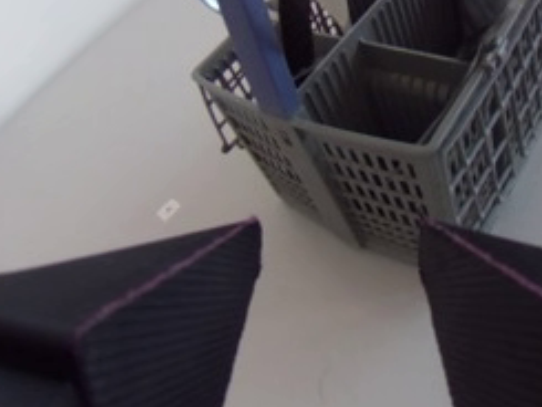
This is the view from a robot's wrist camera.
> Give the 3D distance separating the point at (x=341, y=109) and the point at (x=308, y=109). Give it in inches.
0.9
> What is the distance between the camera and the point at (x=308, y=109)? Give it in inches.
8.8
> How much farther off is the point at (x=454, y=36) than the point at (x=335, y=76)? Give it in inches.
2.4
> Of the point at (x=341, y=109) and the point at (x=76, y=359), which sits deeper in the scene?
point at (x=341, y=109)
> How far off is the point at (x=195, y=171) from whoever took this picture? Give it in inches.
16.0
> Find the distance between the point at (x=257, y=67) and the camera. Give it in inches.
7.7
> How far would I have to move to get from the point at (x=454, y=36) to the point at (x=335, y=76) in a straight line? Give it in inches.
4.5
